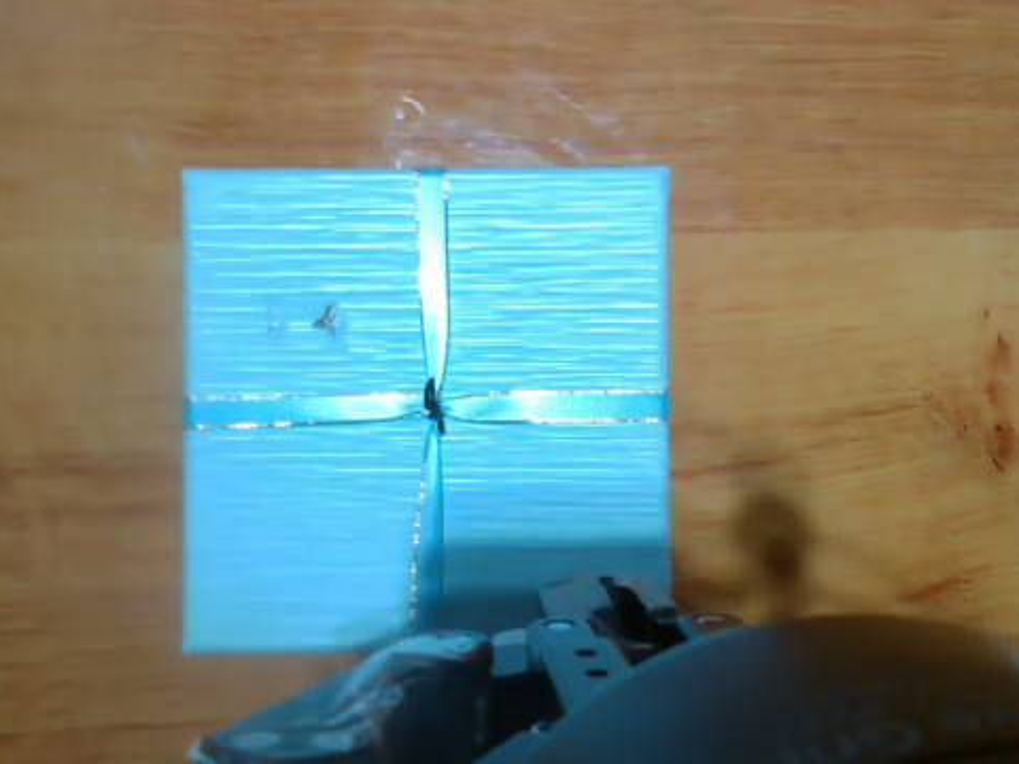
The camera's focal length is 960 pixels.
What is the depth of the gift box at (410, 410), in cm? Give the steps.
Physical size ≈ 14.8 cm
Edge pixels: (185, 410), (667, 410)
Size in the image = 667 - 185 = 482 px
Depth = focal length · physical size / size in the image = 960 · 14.8 / 482 = 29.5 cm
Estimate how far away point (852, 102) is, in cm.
36.9
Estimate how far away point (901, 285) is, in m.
0.368
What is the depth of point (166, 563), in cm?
37.3
